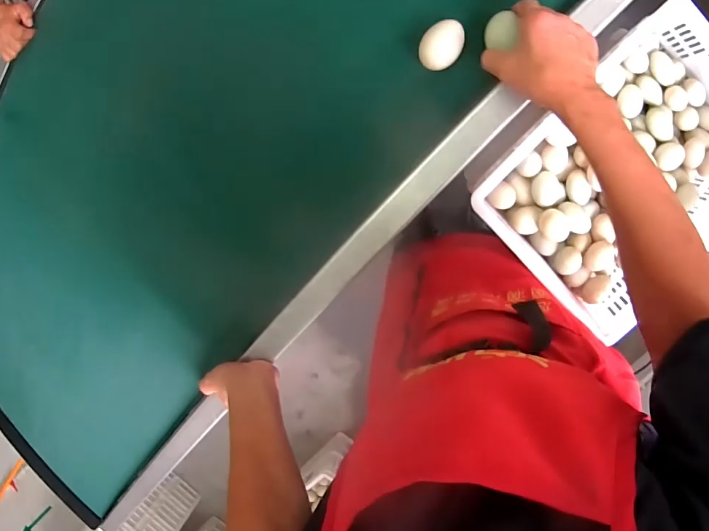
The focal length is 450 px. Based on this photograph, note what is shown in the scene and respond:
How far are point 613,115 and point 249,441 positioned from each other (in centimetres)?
48.9

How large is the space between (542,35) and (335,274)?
351 mm

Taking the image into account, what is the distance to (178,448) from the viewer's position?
2.272 feet

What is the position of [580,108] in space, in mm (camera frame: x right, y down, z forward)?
(198, -140, 343)

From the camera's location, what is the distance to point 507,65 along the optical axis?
39.1cm

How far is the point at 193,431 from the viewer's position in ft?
2.209

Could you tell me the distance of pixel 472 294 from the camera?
0.577 metres

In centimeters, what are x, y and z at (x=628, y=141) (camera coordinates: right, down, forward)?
(23.9, -10.9, 32.9)

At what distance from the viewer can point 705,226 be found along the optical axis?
0.539m

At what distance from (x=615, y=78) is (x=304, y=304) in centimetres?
58.6

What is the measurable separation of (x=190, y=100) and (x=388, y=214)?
333 millimetres

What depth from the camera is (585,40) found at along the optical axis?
34.3 centimetres

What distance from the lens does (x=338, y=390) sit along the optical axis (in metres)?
1.633

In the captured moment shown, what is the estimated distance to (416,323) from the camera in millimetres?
560

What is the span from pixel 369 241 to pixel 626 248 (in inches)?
11.13

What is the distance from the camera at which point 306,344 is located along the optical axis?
150.4 centimetres

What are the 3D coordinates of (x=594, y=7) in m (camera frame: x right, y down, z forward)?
(0.263, -0.293, 0.389)
